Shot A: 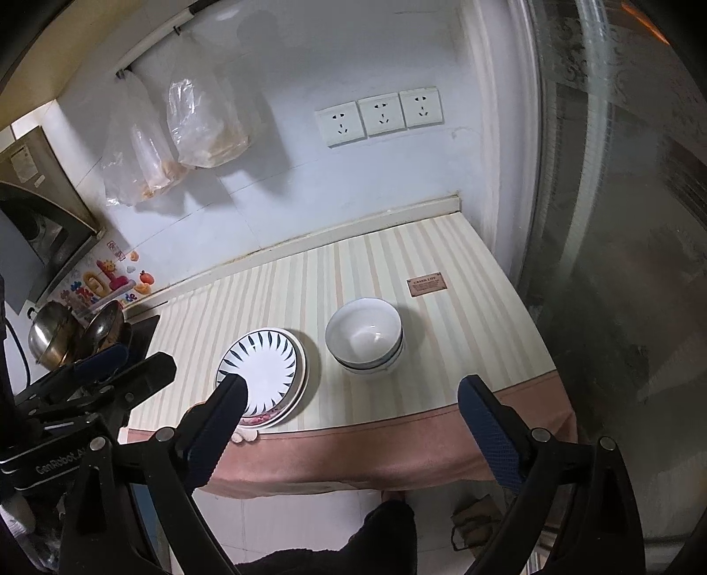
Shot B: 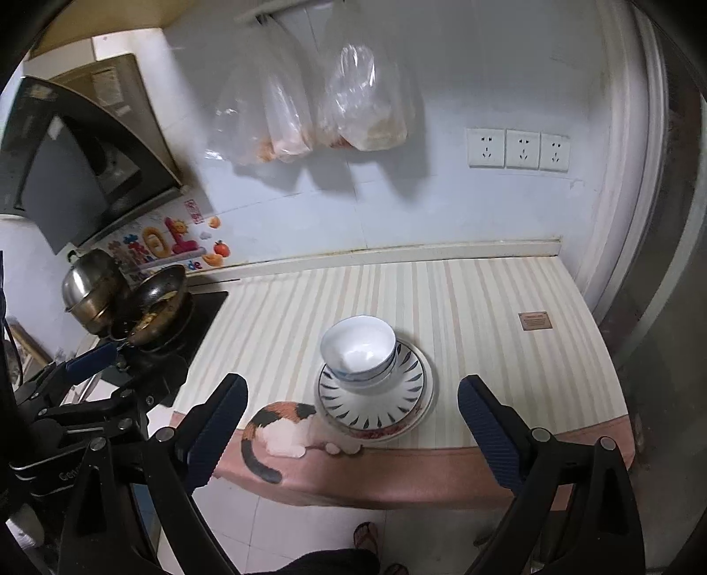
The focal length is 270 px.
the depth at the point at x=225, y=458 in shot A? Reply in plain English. Maybe 40.3 cm.
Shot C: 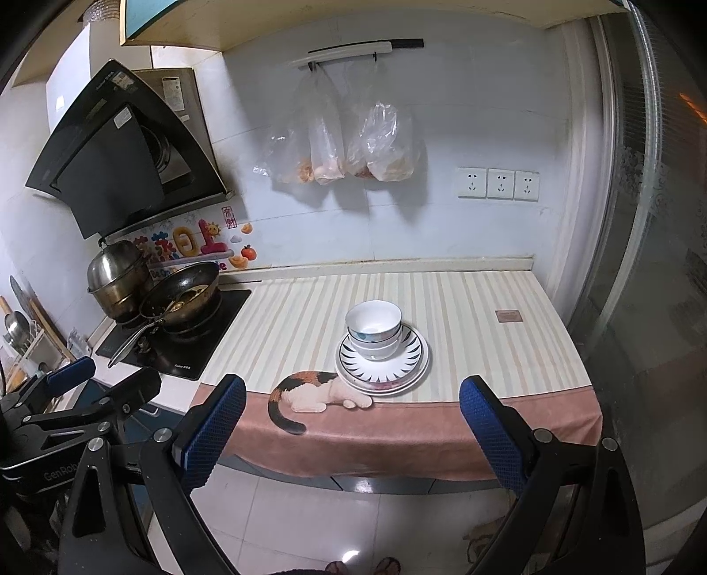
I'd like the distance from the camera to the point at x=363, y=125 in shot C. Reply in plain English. The camera is 52.4 cm from the point at x=363, y=125 in shot C.
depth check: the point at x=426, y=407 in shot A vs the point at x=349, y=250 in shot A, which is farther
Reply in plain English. The point at x=349, y=250 in shot A, by depth.
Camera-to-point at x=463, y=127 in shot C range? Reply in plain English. About 56.8 cm from the camera.
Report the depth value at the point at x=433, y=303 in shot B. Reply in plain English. Its depth is about 58.9 cm.
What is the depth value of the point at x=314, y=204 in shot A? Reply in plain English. It's roughly 63.1 cm from the lens.
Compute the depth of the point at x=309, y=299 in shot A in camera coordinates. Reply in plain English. Roughly 60.0 cm.
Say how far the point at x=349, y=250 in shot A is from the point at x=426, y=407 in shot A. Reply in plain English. Looks like 42.0 cm.
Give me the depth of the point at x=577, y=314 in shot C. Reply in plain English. It's about 63.4 cm away.
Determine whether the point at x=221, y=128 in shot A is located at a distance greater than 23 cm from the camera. Yes.
